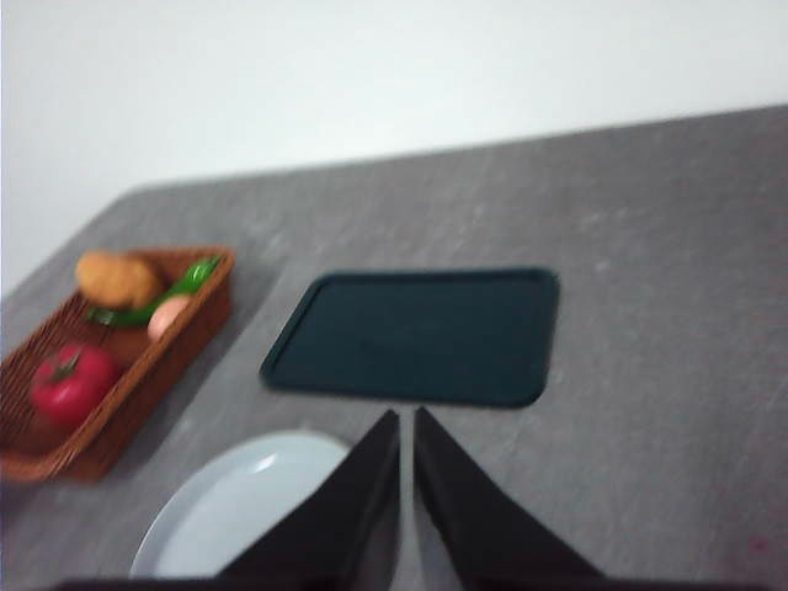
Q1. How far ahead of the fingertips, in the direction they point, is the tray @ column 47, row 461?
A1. 26 centimetres.

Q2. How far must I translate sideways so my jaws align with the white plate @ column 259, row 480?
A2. Left 11 centimetres.

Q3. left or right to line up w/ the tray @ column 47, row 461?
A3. Left.

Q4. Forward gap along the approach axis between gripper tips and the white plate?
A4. 25 centimetres.

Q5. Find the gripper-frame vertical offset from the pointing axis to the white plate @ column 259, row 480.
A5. Down 22 centimetres.

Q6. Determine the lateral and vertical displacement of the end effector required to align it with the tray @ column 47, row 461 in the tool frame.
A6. Left 28 centimetres; down 21 centimetres.

